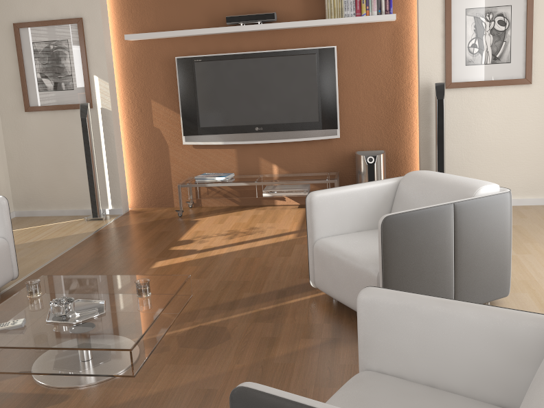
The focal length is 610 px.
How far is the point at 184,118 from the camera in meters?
6.12

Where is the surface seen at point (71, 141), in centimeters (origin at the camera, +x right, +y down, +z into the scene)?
(-205, -64, 619)

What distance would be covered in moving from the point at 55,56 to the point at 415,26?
353 cm

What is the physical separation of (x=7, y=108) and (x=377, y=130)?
12.4 feet

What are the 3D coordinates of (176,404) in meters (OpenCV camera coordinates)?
(-0.42, 0.87, 2.67)

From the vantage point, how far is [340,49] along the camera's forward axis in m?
5.84

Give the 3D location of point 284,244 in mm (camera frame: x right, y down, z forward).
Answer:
(96, 326, 4894)

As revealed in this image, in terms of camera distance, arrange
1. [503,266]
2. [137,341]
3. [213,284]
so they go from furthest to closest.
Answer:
[213,284]
[503,266]
[137,341]

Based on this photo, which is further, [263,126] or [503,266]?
[263,126]

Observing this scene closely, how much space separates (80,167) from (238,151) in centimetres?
164

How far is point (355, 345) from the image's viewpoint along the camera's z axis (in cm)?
313

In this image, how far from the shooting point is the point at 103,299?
3.11 meters

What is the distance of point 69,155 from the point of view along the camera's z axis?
6.23m

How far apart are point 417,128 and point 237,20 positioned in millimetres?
2018

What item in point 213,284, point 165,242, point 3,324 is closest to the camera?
point 3,324

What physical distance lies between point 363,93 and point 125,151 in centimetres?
254

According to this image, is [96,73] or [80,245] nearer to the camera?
[80,245]

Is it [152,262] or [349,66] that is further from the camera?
[349,66]

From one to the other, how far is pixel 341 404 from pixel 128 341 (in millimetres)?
1099

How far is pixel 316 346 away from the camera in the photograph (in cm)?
314

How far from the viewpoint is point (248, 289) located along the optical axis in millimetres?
3975

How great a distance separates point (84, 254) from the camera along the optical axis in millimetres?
4959

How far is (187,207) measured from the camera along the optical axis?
6396 mm
